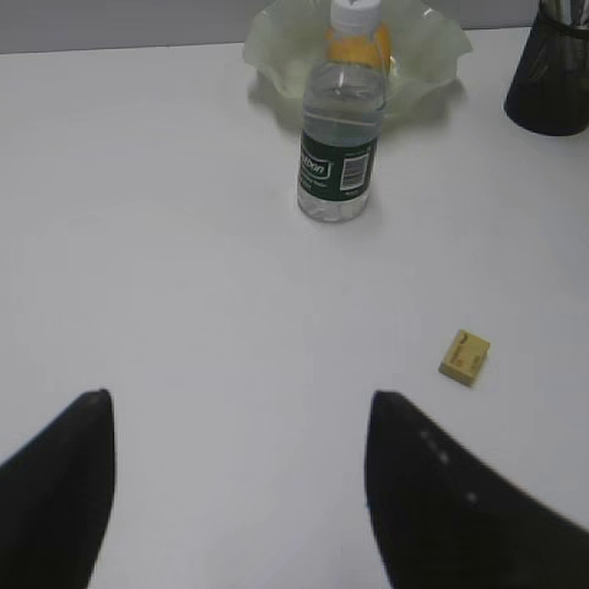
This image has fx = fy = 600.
Query: How far should the end effector advance along its axis to be level with the bottle at (338,140) in inches? Leave out the unit.
Result: 13.4
Query: How far is the bottle at (338,140) displaced vertically from the end effector's aim, in the end effector frame in inches?
Result: up by 0.3
Query: In this wrist-cam shot, is the bottle at (338,140) right of the fingers?
Result: Yep.
